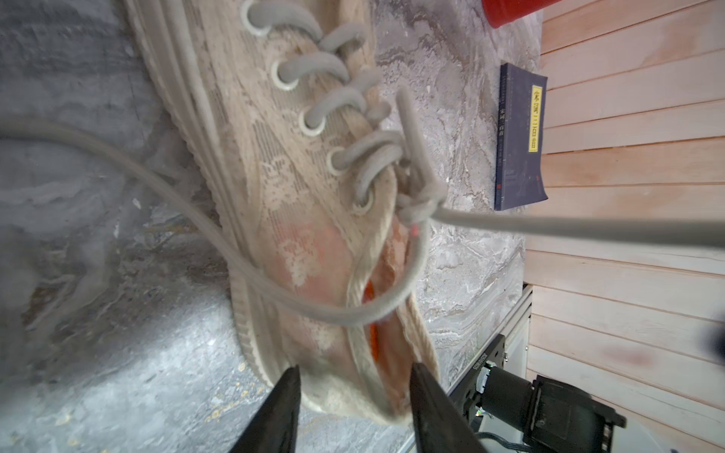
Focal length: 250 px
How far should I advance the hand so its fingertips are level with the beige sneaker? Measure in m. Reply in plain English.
The forward offset of the beige sneaker from the gripper's fingertips along the gripper's axis is 0.024m.
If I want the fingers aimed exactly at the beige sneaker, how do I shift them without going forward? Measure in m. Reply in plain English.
In the wrist camera view, aligning the jaws with the beige sneaker takes a move of 0.029m left and 0.080m up.
